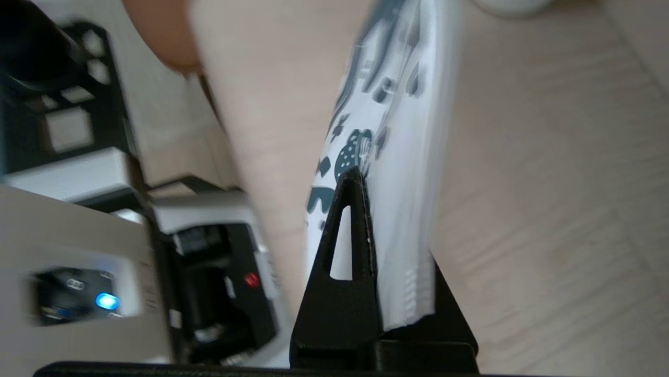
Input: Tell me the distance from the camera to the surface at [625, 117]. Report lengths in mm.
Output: 267 millimeters
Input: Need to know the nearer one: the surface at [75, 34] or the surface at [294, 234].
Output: the surface at [294, 234]
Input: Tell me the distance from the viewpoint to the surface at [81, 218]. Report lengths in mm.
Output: 315 millimeters
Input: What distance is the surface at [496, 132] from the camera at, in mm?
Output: 272 millimeters
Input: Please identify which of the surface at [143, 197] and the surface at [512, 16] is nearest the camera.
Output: the surface at [512, 16]
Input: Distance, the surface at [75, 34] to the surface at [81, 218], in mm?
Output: 337 millimeters
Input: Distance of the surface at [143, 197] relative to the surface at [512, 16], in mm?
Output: 486 millimeters
